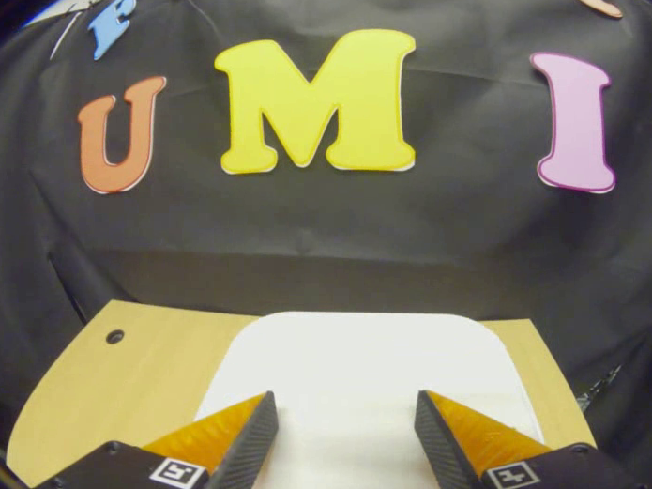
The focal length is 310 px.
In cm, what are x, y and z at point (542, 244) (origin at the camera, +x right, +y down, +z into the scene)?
(40.7, -1.2, 46.0)

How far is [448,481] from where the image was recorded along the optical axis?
6.9cm

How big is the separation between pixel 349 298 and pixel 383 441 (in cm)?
48.6

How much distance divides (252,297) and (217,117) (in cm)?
43.6

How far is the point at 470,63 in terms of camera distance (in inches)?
14.47

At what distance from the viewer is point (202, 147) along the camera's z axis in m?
0.52

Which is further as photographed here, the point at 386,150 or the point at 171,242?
the point at 171,242

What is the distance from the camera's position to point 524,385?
40.8cm

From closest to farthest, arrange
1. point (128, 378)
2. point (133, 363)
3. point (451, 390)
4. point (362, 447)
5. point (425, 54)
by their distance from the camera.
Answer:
1. point (362, 447)
2. point (451, 390)
3. point (425, 54)
4. point (128, 378)
5. point (133, 363)

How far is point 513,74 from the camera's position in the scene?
350mm

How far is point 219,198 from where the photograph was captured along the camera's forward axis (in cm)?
56.1

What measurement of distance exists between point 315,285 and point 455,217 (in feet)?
1.03

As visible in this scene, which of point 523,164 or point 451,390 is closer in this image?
point 451,390

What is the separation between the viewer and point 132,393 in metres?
0.43

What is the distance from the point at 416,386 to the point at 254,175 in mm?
487

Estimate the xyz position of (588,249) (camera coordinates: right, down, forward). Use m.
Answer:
(0.525, -0.008, 0.430)

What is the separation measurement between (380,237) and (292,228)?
16.6 cm

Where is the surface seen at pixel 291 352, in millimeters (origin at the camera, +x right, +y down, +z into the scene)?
(-26, 86, 199)

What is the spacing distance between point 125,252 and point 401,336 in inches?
28.34

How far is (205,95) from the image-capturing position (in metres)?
0.48

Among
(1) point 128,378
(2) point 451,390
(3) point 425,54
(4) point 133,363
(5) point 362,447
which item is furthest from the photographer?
(4) point 133,363

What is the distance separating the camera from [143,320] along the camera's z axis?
0.65 meters

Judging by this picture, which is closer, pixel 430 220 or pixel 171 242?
pixel 430 220
